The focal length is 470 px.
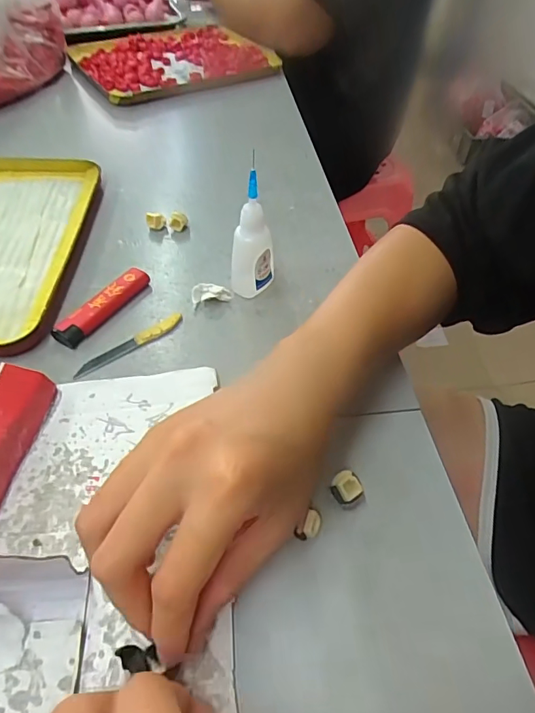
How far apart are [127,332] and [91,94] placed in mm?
426

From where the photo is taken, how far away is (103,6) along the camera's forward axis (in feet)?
2.35

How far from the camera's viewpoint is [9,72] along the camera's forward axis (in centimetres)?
53.8

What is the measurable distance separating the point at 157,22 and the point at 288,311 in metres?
0.62

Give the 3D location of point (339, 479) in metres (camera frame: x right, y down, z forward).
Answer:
(0.037, 0.063, 0.238)

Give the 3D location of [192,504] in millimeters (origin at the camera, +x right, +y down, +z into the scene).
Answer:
(-27, 53, 166)

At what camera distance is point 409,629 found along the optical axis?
208mm

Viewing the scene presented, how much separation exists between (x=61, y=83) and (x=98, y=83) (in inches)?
3.10

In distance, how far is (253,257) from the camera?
320 mm

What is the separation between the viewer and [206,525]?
0.17m

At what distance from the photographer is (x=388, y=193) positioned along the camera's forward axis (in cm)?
103.3

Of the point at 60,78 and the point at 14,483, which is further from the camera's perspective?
the point at 60,78

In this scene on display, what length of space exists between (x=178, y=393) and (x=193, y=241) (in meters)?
0.16

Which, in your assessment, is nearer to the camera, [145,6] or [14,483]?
[14,483]

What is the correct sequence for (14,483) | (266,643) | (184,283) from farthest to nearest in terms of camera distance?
(184,283)
(14,483)
(266,643)

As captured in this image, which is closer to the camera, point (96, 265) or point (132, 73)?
point (96, 265)

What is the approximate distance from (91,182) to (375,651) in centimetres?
41.9

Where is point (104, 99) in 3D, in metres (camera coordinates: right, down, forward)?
(-0.196, -0.311, 0.566)

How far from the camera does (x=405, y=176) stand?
3.377 feet

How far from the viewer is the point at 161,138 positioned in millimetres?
568

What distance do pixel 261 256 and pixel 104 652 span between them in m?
0.24

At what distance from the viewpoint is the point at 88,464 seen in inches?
9.96

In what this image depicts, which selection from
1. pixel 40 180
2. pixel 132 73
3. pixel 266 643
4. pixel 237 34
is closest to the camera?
pixel 266 643
